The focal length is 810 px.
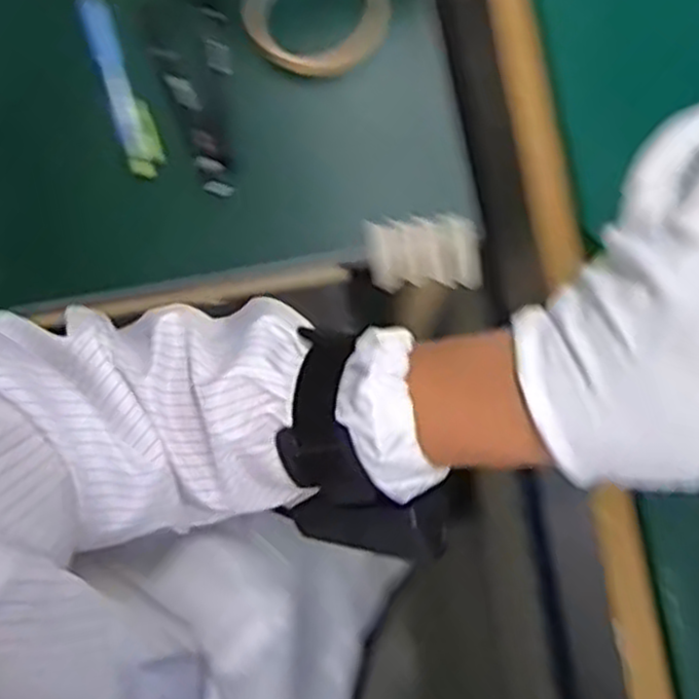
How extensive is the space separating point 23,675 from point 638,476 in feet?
0.707

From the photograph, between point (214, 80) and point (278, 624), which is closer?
point (278, 624)

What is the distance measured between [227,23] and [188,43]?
30mm

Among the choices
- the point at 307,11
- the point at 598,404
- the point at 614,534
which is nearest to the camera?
the point at 598,404

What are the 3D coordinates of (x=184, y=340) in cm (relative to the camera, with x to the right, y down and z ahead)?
(-7.4, -0.4, 35.8)

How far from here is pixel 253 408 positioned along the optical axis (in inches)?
13.12

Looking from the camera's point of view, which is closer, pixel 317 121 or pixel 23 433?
pixel 23 433

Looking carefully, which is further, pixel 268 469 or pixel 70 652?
pixel 268 469

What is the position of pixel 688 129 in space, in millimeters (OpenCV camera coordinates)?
(129, -84, 310)

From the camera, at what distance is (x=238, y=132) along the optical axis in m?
0.555

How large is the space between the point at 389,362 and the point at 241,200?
0.964 feet

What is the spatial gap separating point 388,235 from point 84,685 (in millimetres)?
310

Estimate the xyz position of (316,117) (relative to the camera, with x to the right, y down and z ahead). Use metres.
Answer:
(-0.023, -0.162, 0.559)

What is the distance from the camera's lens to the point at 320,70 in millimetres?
525

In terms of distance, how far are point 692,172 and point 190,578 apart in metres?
0.328

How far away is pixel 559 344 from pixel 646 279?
0.129 feet

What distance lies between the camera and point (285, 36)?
0.517 m

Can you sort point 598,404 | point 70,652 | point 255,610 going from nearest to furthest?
point 70,652, point 598,404, point 255,610

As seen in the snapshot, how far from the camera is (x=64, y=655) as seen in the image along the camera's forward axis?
0.249 metres

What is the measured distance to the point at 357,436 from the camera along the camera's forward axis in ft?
1.052

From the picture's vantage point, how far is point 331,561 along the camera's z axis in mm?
556

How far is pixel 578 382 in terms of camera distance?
292 millimetres

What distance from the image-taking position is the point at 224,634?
46.0cm
